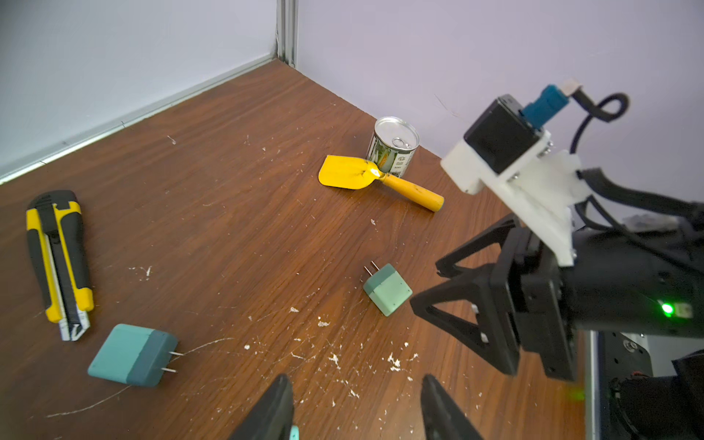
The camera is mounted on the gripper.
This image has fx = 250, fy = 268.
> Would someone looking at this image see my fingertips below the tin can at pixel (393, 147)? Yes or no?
Yes
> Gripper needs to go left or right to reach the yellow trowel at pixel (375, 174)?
right
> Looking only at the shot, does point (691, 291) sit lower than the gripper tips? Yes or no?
No
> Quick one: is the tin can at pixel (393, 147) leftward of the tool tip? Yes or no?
No
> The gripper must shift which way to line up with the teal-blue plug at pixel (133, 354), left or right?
left
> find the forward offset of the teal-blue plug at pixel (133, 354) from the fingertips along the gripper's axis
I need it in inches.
3.2
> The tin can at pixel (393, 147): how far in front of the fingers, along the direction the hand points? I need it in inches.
12.8
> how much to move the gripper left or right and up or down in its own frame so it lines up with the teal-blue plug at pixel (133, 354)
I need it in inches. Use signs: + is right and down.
-7.3, 3.3
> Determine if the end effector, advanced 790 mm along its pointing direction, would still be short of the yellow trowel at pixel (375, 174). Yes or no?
No
